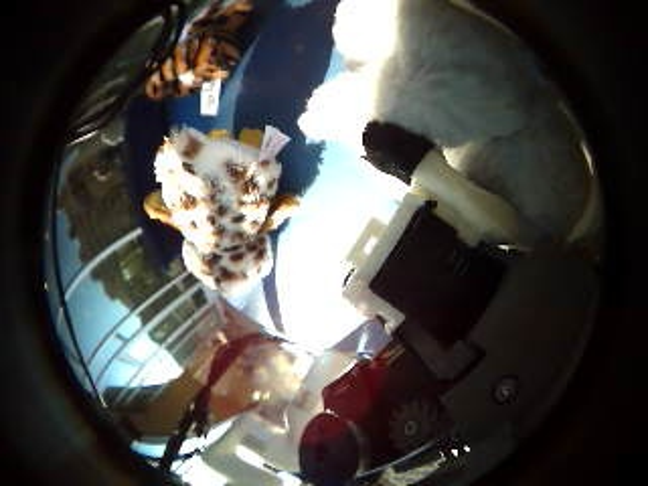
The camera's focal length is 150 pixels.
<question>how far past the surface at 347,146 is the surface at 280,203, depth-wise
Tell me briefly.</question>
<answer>24 millimeters more distance.</answer>
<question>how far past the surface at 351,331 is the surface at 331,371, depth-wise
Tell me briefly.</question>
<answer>69 millimeters more distance.</answer>
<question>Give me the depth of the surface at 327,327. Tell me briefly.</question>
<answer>218 millimeters, roughly.</answer>
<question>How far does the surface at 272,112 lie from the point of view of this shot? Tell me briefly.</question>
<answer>Estimated at 101 millimeters.</answer>
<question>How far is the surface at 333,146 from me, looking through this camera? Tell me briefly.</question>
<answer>Close to 99 millimeters.</answer>
